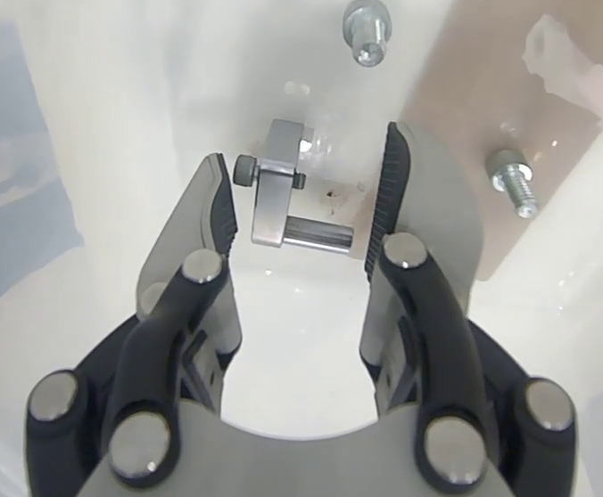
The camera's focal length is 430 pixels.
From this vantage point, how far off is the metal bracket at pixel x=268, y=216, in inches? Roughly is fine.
5
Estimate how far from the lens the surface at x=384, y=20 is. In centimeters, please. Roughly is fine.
10
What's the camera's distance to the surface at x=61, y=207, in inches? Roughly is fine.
7
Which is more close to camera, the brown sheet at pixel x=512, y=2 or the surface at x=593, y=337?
brown sheet at pixel x=512, y=2
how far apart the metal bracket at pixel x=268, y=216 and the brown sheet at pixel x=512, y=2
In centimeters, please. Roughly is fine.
9
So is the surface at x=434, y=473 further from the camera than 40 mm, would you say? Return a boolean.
true
